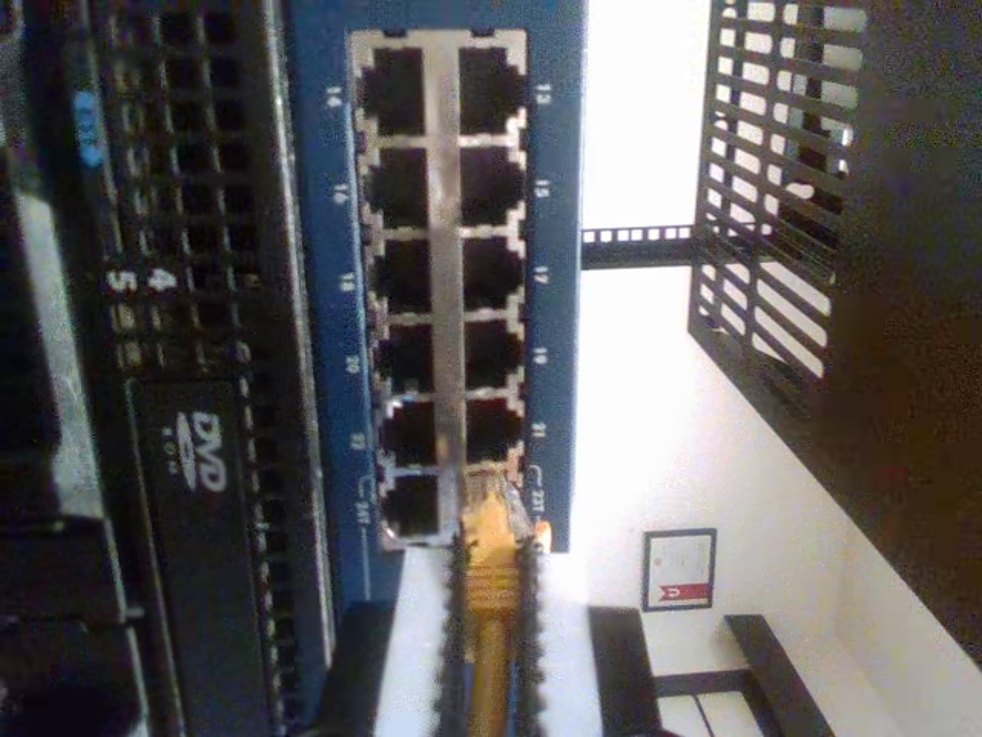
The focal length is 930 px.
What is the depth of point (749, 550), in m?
4.052
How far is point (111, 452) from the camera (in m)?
0.144
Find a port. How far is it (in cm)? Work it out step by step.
Pixel: (493, 180)
Endpoints: (491, 146), (491, 224)
Size in pixels = 224 − 146 = 78 px
Real size ≈ 1.2 cm
Distance = focal length × real size ÷ size in pixels = 930 × 1.2 ÷ 78 = 14.3 cm
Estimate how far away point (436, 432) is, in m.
0.162
